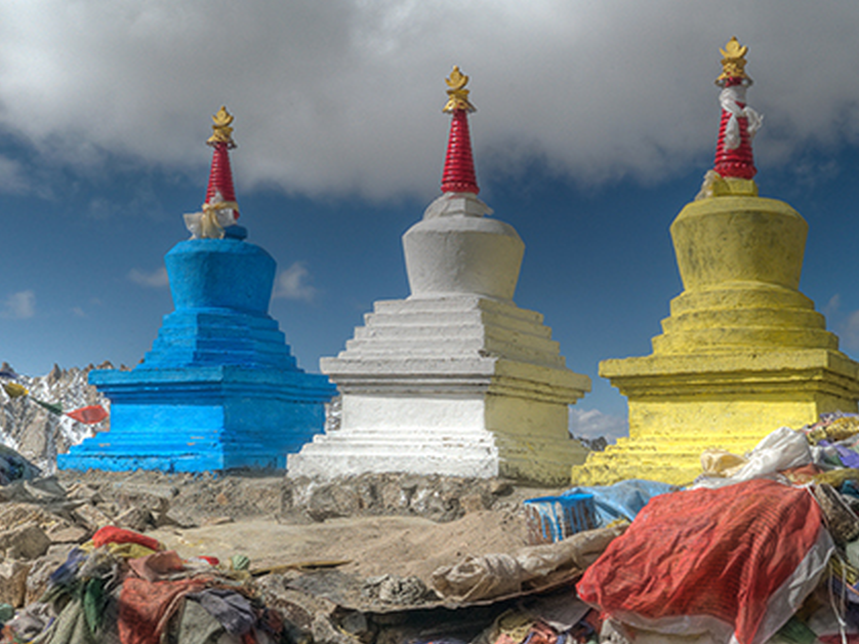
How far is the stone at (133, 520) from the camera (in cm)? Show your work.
Edge pixels: (114, 518), (153, 526)
Physical size: about 34.3 cm
Size in the image = sqrt((153 - 114)^2 + (526 - 518)^2) = 40 px
Focal length: about 850 px
Distance = focal length * physical size / size in the image = 850 * 34.3 / 40 = 728.9 cm
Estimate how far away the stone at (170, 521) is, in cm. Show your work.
Edge pixels: (154, 522), (188, 526)
Physical size: about 31.0 cm
Size in the image = sqrt((188 - 154)^2 + (526 - 522)^2) = 34 px
Distance = focal length * physical size / size in the image = 850 * 31.0 / 34 = 775.0 cm
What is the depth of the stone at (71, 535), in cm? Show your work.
Edge pixels: (46, 535), (90, 534)
Physical size: about 33.9 cm
Size in the image = sqrt((90 - 46)^2 + (535 - 534)^2) = 44 px
Distance = focal length * physical size / size in the image = 850 * 33.9 / 44 = 654.9 cm
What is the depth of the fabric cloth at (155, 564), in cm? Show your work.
Edge pixels: (132, 571), (181, 558)
Physical size: about 25.4 cm
Size in the image = sqrt((181 - 132)^2 + (571 - 558)^2) = 51 px
Distance = focal length * physical size / size in the image = 850 * 25.4 / 51 = 423.3 cm
